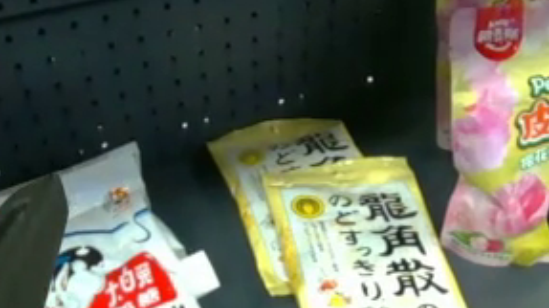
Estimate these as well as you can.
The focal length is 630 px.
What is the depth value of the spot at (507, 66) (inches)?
I'd say 17.1 inches.
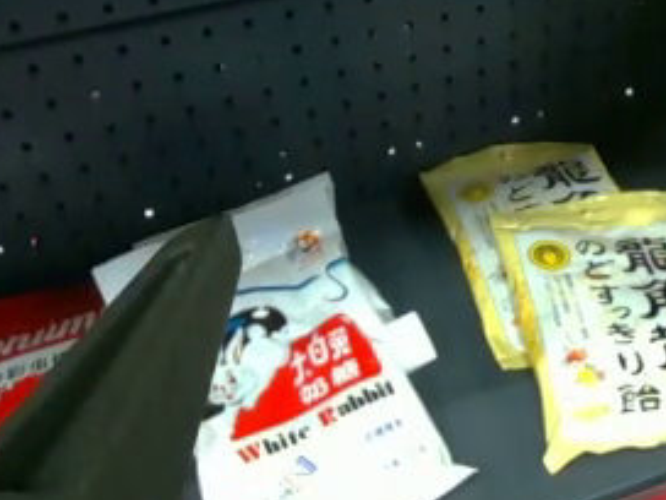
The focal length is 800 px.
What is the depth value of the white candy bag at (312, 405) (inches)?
I'd say 17.4 inches.
